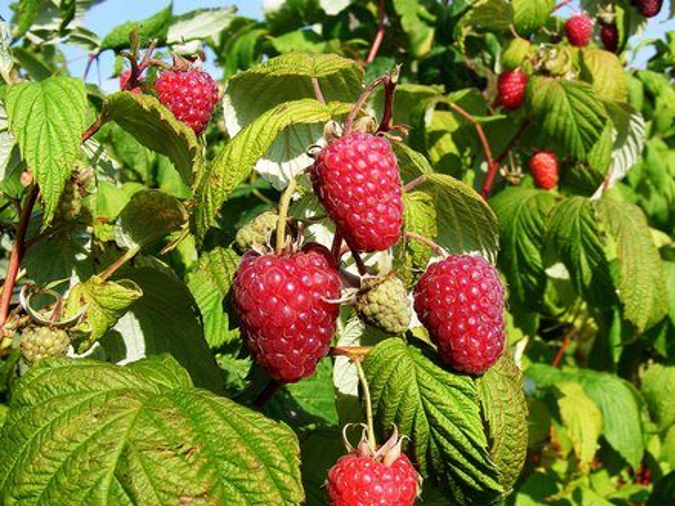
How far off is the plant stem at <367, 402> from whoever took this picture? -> The z-distance from the camera to the plant stem at <367, 402> is 24.4cm.
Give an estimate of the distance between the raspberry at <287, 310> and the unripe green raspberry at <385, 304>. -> Straight-line distance, the raspberry at <287, 310> to the unripe green raspberry at <385, 304>: 1.9cm.
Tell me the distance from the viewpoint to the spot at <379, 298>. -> The spot at <379, 298> lies at roughly 24.0cm from the camera.
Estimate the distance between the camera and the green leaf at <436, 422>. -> Looking through the camera, the green leaf at <436, 422> is about 24.4cm away.
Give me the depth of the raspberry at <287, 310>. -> Looking through the camera, the raspberry at <287, 310> is about 23.5cm away.
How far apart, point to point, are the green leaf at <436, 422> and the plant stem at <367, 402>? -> The vector from the green leaf at <436, 422> to the plant stem at <367, 402> has a length of 1.4cm.
